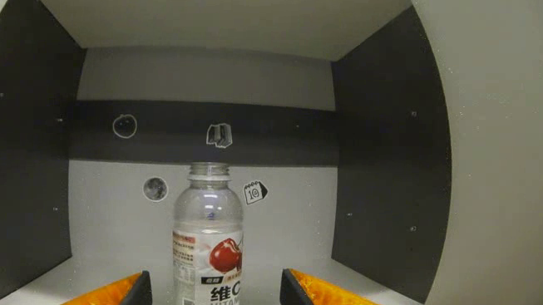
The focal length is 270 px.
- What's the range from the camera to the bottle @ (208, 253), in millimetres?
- 180 millimetres.
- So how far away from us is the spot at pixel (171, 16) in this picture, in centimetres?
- 30.3 centimetres.
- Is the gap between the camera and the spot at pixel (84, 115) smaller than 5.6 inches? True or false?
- False.
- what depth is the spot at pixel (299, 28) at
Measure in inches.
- 14.1 inches.
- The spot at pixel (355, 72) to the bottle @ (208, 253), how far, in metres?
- 0.372 metres.
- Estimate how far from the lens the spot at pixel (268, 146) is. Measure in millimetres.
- 432 millimetres.
